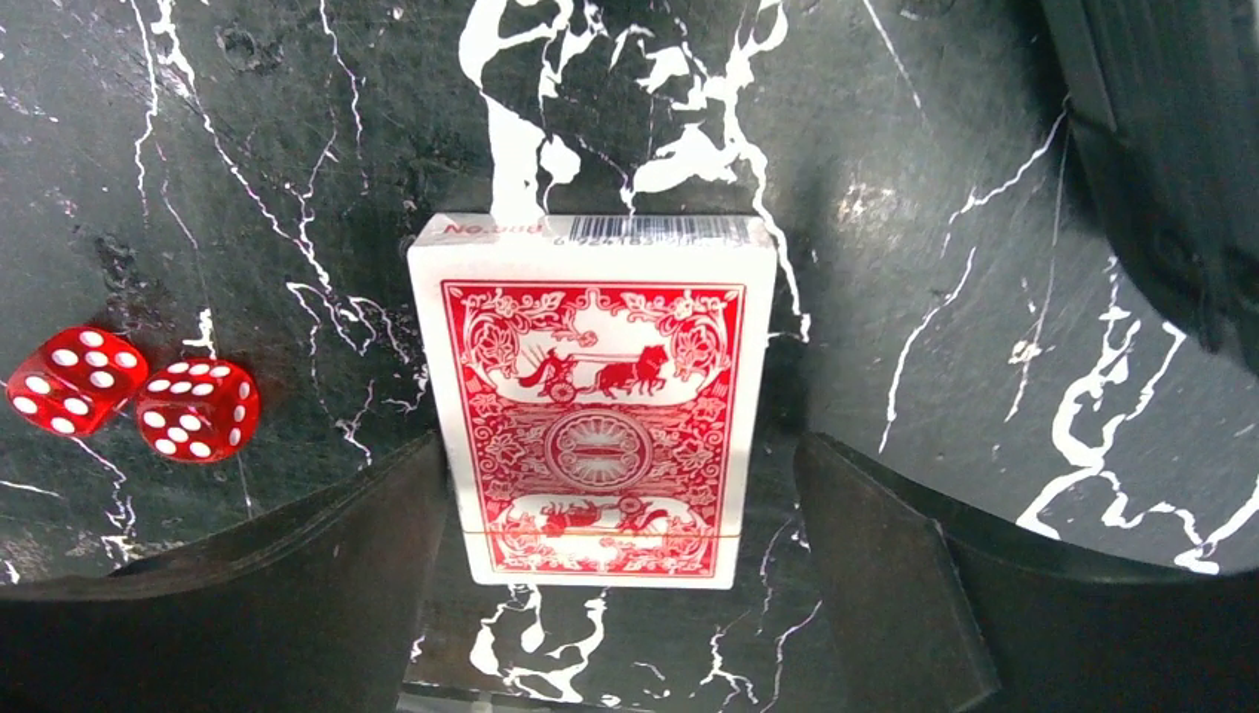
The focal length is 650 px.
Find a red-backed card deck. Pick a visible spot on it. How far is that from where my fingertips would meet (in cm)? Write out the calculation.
Where the fingertips would meet: pixel (622, 445), depth: about 14.9 cm
Red-backed card deck: pixel (596, 312), depth: about 11.5 cm
Forward = object depth - fingertip depth = 11.5 - 14.9 = -3.4 cm
Right of the fingertips: about -0.4 cm
Down from the fingertips: about -2.8 cm
Straight-line distance = sqrt(forward^2 + right^2 + down^2) = sqrt((-3.4)^2 + (-0.4)^2 + (-2.8)^2) = 4.4 cm
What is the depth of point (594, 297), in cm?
11.4
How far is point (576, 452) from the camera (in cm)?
13.3
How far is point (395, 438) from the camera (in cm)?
16.0
